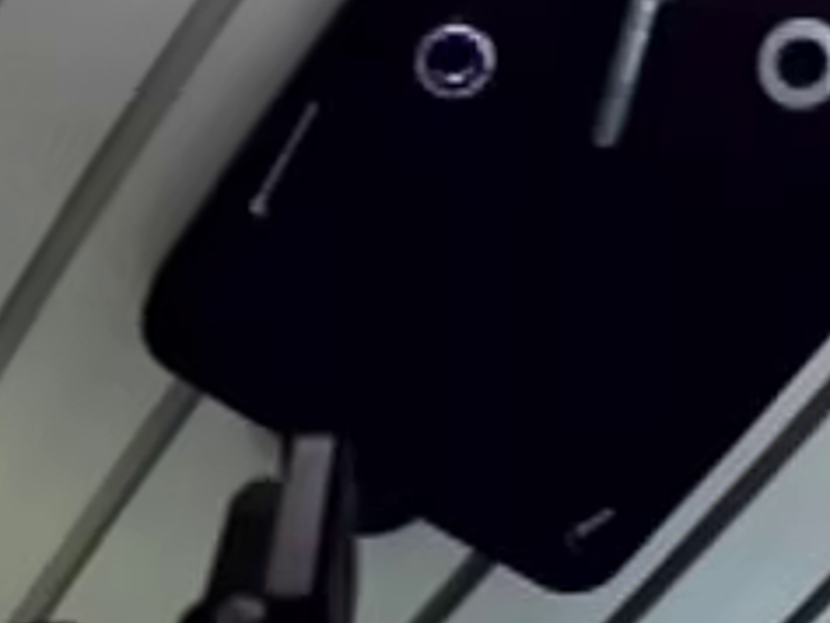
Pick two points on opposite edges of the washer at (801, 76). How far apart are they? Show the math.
True span ~ 2.3 cm
Edge pixels: (801, 19), (801, 110)
Apparent span = 110 - 19 = 91 px
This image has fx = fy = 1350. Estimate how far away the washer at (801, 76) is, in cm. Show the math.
Depth = focal length * true span / apparent span = 1350 * 2.3 / 91 = 34.1 cm
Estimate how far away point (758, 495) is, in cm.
38.9
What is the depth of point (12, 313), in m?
0.354
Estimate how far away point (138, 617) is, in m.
0.391
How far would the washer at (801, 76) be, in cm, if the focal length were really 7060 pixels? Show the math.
Depth = focal length * true span / apparent span = 7060 * 2.3 / 91 = 178.4 cm
